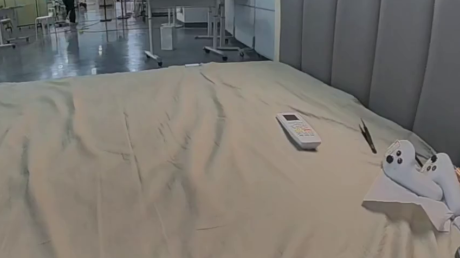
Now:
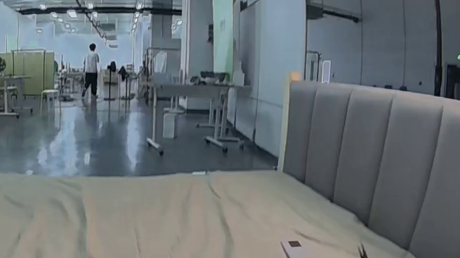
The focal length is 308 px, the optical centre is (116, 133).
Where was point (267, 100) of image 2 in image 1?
[264, 6]
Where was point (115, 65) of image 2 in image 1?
out of view
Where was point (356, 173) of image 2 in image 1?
[352, 53]
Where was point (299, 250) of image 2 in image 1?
[296, 123]
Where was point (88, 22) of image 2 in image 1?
out of view
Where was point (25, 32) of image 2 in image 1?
out of view
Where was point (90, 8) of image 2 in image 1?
out of view
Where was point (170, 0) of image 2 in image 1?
out of view
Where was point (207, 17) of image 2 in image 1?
out of view
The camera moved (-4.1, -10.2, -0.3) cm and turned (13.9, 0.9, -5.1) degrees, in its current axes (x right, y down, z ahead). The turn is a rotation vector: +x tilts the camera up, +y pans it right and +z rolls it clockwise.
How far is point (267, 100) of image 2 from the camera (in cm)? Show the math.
Same point in image 1: (264, 6)
Lens distortion: too large to triangulate
Depth ≈ 315.7 cm
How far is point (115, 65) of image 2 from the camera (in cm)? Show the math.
Same point in image 1: out of view, so can't triangulate
Depth ≈ 703.5 cm
